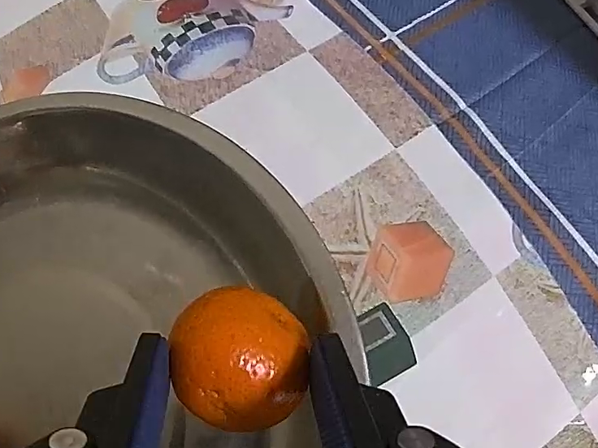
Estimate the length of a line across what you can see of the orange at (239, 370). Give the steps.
True size ≈ 3.7 cm
Opposite edges: (239, 286), (239, 431)
Size in pixels = 431 - 286 = 145 px
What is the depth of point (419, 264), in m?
0.17
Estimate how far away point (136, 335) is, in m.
0.18
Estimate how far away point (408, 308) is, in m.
0.16
